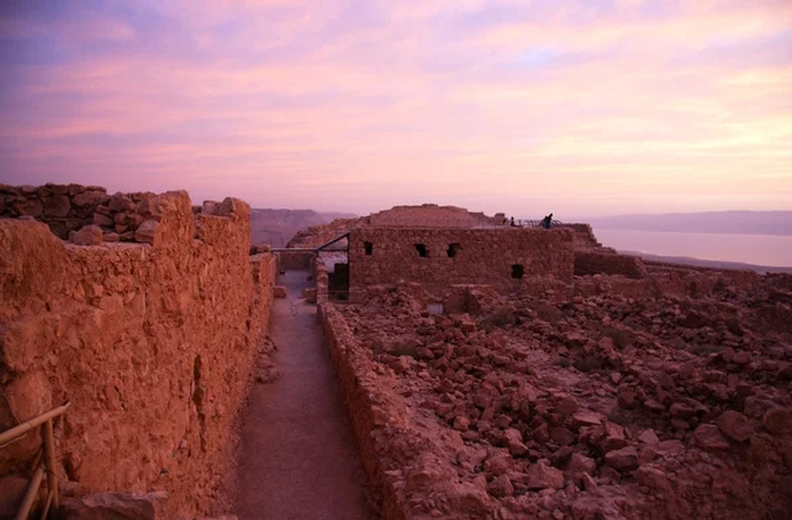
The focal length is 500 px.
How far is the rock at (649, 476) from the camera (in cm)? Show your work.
Edges: (633, 472), (670, 484)
Real size ≈ 35.6 cm
Apparent size = √((670 − 633)² + (484 − 472)²) = 39 px
Depth = focal length × real size ÷ apparent size = 500 × 35.6 ÷ 39 = 456.4 cm
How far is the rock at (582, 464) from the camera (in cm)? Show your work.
Edges: (568, 464), (596, 464)
Real size ≈ 28.6 cm
Apparent size = 596 − 568 = 28 px
Depth = focal length × real size ÷ apparent size = 500 × 28.6 ÷ 28 = 510.7 cm
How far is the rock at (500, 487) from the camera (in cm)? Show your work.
Edges: (487, 488), (514, 488)
Real size ≈ 25.0 cm
Apparent size = 514 − 487 = 27 px
Depth = focal length × real size ÷ apparent size = 500 × 25.0 ÷ 27 = 463.0 cm
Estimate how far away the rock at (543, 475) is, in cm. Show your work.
Edges: (528, 477), (564, 477)
Real size ≈ 34.9 cm
Apparent size = 564 − 528 = 36 px
Depth = focal length × real size ÷ apparent size = 500 × 34.9 ÷ 36 = 484.7 cm
